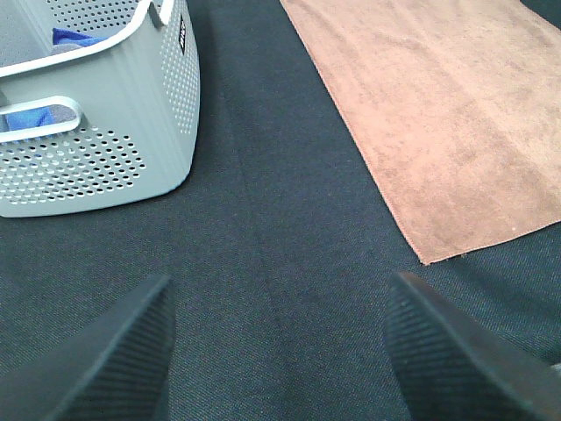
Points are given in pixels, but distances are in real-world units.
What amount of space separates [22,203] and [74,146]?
0.108m

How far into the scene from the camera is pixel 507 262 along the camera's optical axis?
38.3 cm

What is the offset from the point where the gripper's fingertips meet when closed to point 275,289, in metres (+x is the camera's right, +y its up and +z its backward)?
(-0.003, -0.057, -0.270)

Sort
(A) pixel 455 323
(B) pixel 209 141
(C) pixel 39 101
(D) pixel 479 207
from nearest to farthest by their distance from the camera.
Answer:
1. (A) pixel 455 323
2. (C) pixel 39 101
3. (D) pixel 479 207
4. (B) pixel 209 141

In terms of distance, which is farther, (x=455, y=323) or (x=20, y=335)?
(x=20, y=335)

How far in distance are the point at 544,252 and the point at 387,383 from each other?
186 millimetres

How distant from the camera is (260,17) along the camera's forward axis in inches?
27.63

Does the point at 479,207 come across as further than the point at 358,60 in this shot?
No

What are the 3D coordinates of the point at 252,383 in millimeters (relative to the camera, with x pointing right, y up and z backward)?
(-20, -151, -342)

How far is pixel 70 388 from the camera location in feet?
0.218

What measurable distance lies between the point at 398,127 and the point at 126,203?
12.59 inches

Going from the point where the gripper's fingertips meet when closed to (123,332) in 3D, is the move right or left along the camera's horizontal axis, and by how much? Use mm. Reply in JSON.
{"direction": "left", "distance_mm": 31}

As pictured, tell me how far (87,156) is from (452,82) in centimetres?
43.2

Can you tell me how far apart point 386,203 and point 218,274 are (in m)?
0.180

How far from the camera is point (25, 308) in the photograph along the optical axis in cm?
40.8

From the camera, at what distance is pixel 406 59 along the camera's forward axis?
1.923 ft

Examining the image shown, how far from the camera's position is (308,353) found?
0.351 meters

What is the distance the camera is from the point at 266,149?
0.508 metres

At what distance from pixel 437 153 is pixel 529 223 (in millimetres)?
115

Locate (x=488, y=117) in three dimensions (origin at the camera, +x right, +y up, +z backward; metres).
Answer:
(0.240, 0.084, -0.498)

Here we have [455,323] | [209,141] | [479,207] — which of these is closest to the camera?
[455,323]

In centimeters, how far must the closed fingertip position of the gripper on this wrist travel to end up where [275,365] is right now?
25.2

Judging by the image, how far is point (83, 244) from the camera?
44.9 centimetres

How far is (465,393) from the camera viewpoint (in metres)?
0.077

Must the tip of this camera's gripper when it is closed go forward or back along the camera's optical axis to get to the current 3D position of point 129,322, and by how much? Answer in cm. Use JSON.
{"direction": "back", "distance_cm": 3.1}

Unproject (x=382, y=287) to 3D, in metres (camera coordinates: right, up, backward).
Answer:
(0.091, -0.084, -0.380)

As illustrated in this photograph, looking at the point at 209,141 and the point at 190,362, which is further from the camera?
the point at 209,141
